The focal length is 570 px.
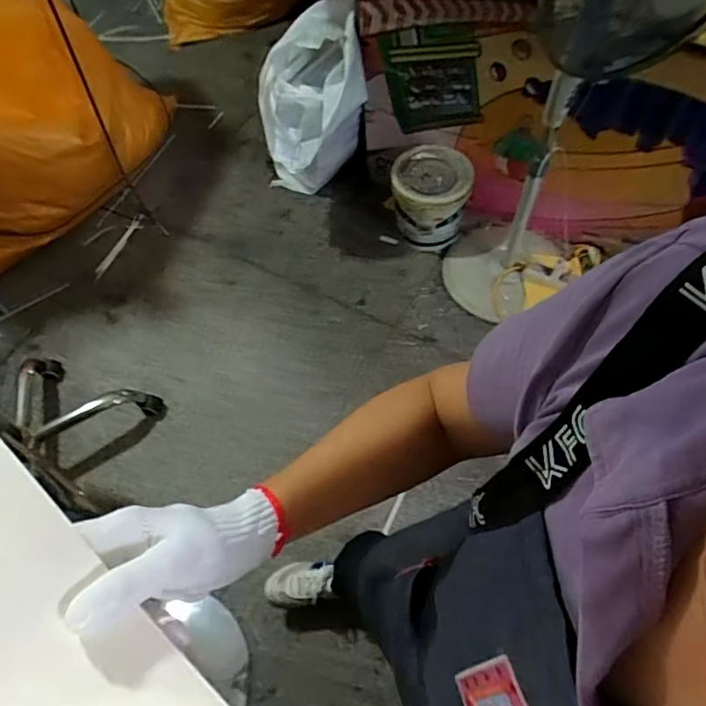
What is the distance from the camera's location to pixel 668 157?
4.513ft

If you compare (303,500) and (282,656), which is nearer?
(303,500)

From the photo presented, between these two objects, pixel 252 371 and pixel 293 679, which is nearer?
pixel 293 679

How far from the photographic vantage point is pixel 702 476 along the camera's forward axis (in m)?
0.208

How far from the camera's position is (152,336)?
1.688 meters

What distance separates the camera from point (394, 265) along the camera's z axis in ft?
5.898

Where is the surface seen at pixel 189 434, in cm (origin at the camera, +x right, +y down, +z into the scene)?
(-44.5, 22.2, 155.1)

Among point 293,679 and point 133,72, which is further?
point 133,72

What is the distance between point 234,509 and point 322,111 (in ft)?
4.645

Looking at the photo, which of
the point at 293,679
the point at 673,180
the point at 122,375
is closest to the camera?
the point at 293,679

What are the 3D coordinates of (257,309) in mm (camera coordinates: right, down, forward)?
(-287, -130, 1714)

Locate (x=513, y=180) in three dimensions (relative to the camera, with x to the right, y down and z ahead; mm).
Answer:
(480, -517, 1705)

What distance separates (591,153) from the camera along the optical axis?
1.414 meters

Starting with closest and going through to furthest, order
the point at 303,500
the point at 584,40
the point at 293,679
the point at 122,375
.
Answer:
the point at 303,500
the point at 584,40
the point at 293,679
the point at 122,375

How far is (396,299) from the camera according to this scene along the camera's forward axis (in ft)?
5.679

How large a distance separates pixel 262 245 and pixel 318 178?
0.997 ft

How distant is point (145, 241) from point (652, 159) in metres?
1.519

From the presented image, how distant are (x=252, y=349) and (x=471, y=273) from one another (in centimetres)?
70.7

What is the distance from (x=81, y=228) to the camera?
1.865m

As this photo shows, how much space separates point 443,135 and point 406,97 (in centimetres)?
15.3

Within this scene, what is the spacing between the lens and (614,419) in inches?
9.88

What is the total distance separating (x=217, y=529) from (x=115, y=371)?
1.395 metres

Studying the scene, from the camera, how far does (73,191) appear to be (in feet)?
5.835
